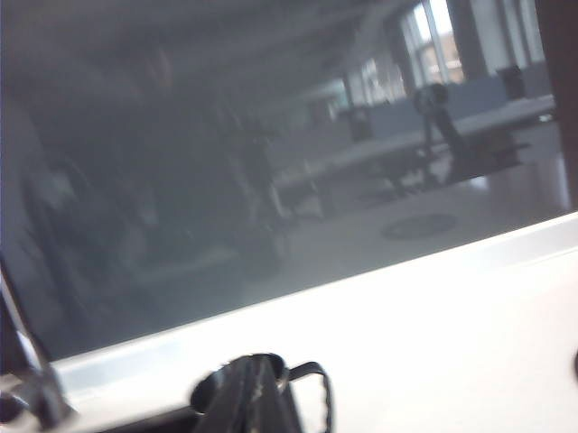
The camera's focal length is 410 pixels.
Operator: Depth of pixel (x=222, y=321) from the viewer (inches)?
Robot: It's 24.8 inches away.
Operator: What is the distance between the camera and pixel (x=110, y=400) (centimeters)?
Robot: 59.5 centimeters.
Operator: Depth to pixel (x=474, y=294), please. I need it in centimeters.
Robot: 61.9 centimeters, roughly.
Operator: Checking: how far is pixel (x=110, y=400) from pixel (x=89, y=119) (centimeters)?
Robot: ~40.3 centimeters
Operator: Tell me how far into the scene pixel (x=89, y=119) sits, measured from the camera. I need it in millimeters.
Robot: Its depth is about 583 millimeters.
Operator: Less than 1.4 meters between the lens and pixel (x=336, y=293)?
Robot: Yes
